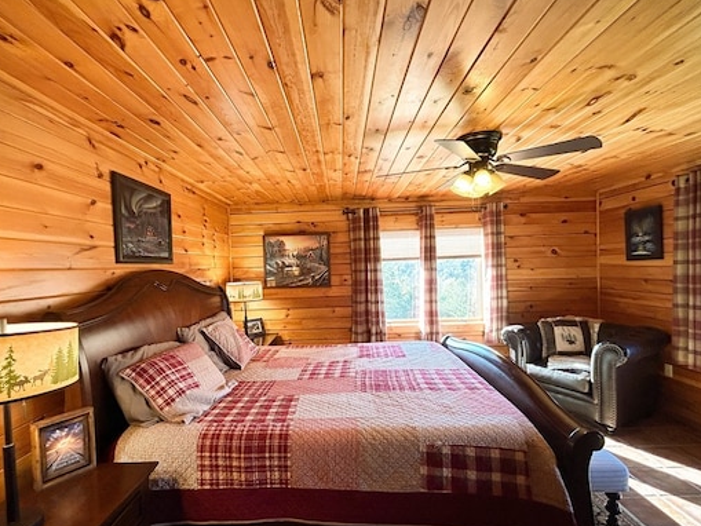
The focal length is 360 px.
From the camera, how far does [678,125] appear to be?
99.3 inches

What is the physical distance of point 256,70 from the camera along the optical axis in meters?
1.56

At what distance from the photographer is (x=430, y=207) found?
4586 millimetres

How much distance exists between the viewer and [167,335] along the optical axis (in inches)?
95.7

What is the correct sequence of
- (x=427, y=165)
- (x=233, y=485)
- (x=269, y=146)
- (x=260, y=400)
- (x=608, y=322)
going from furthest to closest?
(x=608, y=322) > (x=427, y=165) > (x=269, y=146) > (x=260, y=400) > (x=233, y=485)

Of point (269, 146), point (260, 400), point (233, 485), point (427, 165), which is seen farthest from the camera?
point (427, 165)

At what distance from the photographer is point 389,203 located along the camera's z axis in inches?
185

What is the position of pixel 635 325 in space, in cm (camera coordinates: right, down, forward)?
(305, 69, 401)

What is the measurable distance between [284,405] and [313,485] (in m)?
0.45

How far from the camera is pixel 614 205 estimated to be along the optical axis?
4.41 m

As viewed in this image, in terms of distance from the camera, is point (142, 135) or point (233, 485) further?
point (142, 135)

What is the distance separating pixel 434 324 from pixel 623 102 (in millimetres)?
2937

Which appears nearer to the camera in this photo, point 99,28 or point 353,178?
point 99,28

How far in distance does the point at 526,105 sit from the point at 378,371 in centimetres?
184

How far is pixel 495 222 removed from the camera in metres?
4.57

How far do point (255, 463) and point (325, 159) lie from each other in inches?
86.7

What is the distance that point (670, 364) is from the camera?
3.63 metres

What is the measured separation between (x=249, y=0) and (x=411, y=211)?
12.1 feet

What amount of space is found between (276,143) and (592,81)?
1.80 m

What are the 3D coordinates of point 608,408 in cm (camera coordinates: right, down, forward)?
(228, 130, 326)

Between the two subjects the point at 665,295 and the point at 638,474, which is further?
the point at 665,295

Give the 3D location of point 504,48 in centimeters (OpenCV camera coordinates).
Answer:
(61, -85, 152)

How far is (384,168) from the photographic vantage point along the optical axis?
327cm
